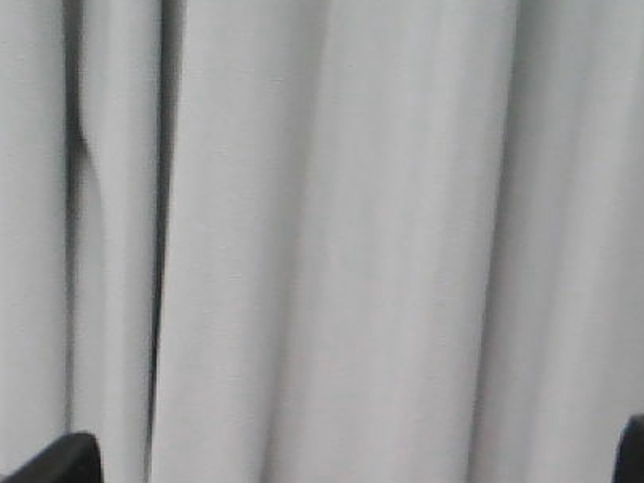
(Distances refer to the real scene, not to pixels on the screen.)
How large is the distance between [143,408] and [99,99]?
253 mm

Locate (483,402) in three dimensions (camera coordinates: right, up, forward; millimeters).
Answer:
(128, -127, 610)

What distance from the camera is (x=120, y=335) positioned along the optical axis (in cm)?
64.5

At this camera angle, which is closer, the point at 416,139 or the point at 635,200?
the point at 635,200

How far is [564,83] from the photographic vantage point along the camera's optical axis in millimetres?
559

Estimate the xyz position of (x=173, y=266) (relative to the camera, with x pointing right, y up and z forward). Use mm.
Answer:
(-117, -20, 621)

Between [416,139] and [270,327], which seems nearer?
[416,139]

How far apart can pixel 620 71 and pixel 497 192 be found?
0.118 metres

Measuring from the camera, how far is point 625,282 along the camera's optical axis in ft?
1.807

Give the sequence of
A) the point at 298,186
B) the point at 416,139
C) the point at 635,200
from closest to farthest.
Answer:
the point at 635,200 < the point at 416,139 < the point at 298,186

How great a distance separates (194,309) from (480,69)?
28.4 cm

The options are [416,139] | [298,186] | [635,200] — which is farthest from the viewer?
[298,186]

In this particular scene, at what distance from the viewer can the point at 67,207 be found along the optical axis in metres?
0.659

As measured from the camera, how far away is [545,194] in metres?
0.574

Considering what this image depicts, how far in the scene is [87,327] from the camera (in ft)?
2.188

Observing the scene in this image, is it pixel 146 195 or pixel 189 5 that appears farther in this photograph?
pixel 146 195

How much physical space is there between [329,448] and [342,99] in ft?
0.940

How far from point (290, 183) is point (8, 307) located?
0.258 meters

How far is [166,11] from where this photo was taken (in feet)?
2.025

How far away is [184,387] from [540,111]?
1.157 feet

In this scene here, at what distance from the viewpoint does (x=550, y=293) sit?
1.897ft

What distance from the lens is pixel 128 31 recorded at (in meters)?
0.596

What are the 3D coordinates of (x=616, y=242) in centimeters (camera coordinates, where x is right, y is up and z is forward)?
(20.8, -0.1, 54.6)
